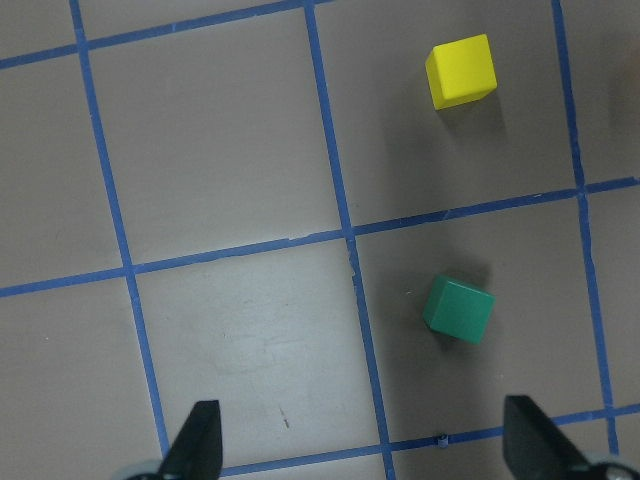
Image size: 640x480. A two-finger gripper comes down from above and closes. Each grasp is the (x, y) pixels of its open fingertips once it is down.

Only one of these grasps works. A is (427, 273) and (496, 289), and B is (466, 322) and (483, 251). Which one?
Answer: A

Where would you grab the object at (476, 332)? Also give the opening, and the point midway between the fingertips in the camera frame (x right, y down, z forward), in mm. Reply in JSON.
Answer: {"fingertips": [[448, 341], [462, 270]], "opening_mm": 72, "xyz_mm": [132, 64, 462]}

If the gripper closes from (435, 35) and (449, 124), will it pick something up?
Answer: Yes

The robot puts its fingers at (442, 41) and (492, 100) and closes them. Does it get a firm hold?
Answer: Yes

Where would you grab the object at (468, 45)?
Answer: [[422, 47], [495, 99]]

